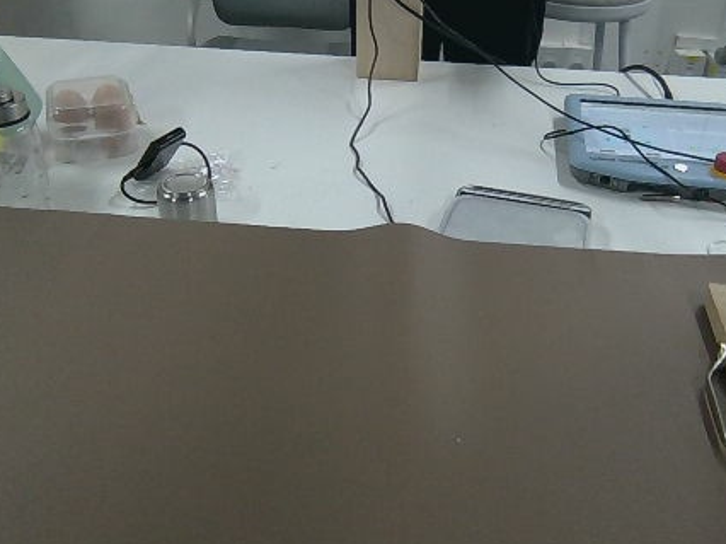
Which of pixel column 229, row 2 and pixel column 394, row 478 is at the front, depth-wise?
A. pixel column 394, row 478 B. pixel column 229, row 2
A
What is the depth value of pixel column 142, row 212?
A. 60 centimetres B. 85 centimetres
B
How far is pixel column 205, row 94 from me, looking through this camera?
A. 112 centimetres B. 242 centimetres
A
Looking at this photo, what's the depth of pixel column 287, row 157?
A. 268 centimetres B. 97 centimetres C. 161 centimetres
B
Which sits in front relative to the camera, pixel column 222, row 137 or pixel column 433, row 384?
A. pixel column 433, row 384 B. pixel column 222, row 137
A
